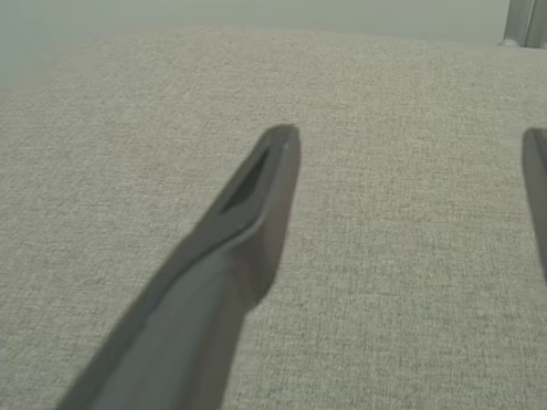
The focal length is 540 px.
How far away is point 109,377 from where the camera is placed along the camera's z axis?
69mm

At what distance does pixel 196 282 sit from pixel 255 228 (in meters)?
0.012

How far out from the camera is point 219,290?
7.9 cm

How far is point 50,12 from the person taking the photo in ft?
2.729

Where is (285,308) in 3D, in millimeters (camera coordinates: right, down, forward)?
(6, 43, 239)

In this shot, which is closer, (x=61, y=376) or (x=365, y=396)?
(x=365, y=396)

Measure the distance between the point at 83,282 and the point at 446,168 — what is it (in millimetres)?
186

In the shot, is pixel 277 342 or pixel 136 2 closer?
pixel 277 342

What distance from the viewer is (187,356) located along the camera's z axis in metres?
0.073

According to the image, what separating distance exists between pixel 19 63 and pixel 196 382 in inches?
36.83

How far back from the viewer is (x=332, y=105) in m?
0.351

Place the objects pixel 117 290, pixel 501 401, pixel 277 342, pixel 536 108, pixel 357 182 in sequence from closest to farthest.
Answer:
pixel 501 401
pixel 277 342
pixel 117 290
pixel 357 182
pixel 536 108

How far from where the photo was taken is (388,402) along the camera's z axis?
0.676ft

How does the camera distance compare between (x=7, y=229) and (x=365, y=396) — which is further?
(x=7, y=229)

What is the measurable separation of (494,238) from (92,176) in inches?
8.51

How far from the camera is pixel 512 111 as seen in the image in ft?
1.085

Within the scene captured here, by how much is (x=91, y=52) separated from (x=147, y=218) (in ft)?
0.757

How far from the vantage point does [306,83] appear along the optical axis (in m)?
0.376

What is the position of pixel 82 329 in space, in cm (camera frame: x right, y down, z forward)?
(-7.4, 4.8, 24.5)

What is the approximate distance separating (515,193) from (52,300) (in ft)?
0.730

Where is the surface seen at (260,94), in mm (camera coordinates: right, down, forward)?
(-9, -75, 370)

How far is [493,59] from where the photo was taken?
39.6 cm

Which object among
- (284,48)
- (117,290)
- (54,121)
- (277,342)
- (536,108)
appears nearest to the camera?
(277,342)
